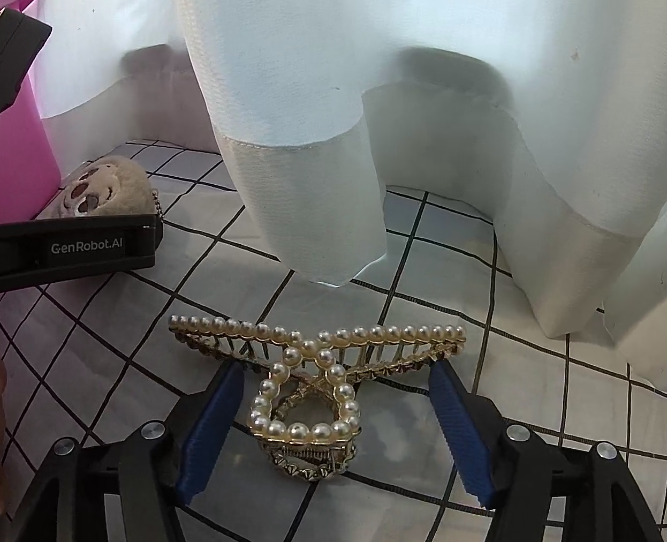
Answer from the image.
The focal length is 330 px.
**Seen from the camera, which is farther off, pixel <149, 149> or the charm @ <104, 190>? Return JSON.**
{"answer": "pixel <149, 149>"}

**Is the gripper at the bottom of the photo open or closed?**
The gripper is open, with its two jaws apart.

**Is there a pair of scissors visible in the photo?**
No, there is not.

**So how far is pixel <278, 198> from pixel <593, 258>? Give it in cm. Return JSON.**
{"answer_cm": 12.2}

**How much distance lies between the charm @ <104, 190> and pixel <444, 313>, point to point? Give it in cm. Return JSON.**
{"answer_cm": 18.2}

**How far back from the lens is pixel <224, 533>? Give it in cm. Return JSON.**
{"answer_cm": 8.4}

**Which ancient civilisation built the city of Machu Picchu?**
Machu Picchu was built by the Inca civilisation.

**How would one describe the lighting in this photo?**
The scene is lit by soft, uneven light, with bright areas on the white fabric and dimmer shadows elsewhere.

